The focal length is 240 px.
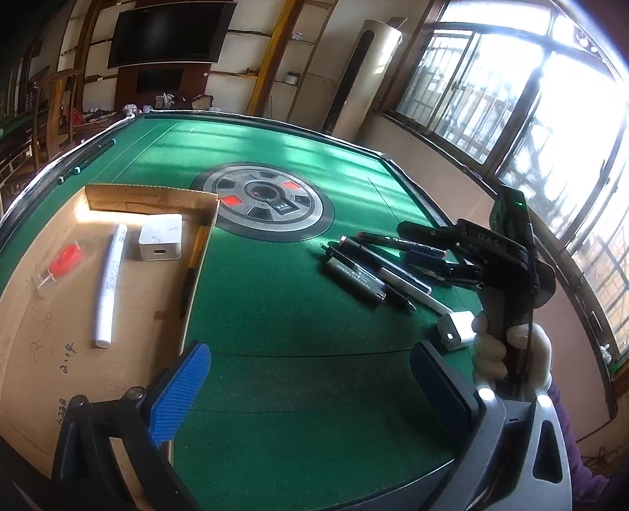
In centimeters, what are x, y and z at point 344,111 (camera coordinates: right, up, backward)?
(29.7, 139.9, -175.9)

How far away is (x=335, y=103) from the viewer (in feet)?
5.747

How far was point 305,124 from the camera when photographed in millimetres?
2050

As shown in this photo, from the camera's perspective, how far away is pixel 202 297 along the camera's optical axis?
0.679 ft

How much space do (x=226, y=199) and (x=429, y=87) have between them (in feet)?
6.863

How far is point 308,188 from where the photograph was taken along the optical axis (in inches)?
16.51

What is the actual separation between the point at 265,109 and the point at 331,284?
2.356 meters

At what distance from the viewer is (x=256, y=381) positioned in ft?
0.569

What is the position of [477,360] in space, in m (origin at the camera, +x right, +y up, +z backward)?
(0.162, -0.086, -0.183)

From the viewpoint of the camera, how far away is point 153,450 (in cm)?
4.2

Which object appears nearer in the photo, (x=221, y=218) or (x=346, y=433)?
(x=346, y=433)

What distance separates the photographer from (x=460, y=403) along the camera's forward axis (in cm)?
6.2

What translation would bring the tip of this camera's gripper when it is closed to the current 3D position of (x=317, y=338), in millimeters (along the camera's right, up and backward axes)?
(6, -28, -89)

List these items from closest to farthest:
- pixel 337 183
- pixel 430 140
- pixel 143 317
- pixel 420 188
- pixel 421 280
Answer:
pixel 143 317
pixel 421 280
pixel 337 183
pixel 420 188
pixel 430 140

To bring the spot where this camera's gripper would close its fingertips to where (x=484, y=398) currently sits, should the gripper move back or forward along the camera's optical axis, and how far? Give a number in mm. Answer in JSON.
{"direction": "back", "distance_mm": 72}

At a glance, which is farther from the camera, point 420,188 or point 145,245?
point 420,188

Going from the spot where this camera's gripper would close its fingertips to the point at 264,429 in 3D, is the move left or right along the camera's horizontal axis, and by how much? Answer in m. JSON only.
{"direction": "left", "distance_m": 0.034}

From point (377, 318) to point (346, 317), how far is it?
40mm

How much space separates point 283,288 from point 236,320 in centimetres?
6.3

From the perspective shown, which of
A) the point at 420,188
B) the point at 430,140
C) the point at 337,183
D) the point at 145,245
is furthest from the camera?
the point at 430,140

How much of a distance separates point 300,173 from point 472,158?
1.268 meters

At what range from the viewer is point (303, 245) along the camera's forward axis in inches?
11.98

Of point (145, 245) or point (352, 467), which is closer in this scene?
point (352, 467)

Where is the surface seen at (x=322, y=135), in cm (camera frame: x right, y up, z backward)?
(3.7, 44.4, -70.1)

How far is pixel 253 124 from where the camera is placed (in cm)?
60.7

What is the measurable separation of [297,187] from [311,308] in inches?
9.72

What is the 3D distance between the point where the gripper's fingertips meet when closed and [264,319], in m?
0.094
